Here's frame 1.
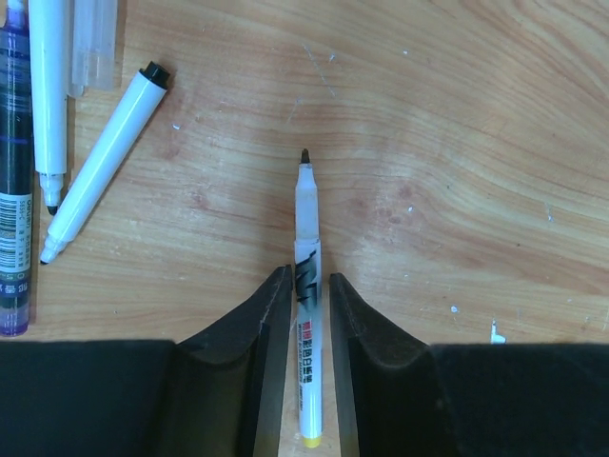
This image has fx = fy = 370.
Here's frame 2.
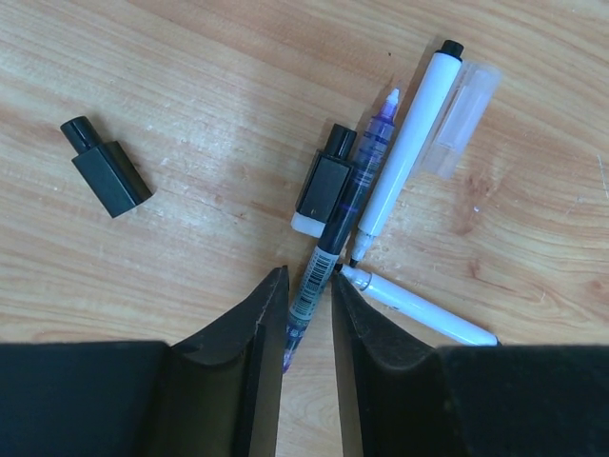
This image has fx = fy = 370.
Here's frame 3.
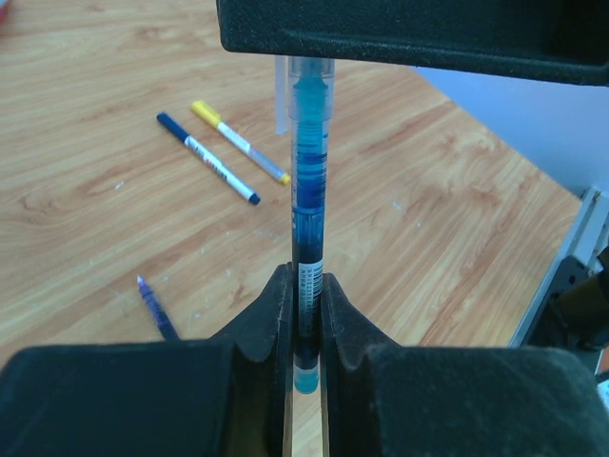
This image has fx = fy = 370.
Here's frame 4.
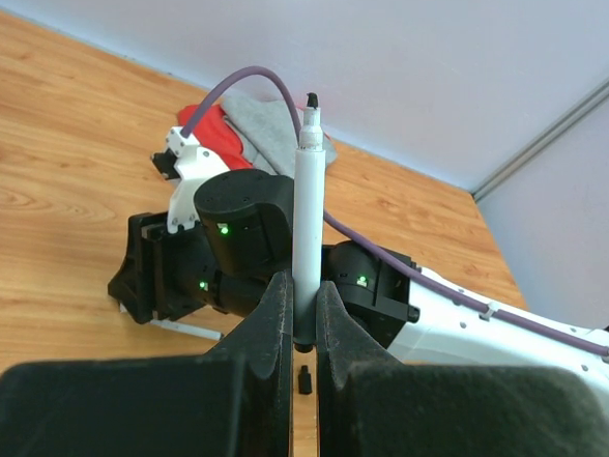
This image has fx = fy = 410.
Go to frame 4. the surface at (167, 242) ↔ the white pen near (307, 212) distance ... 24.7 centimetres
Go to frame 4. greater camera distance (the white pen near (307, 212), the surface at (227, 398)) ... the white pen near (307, 212)
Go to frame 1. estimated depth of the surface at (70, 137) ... 12.8 centimetres
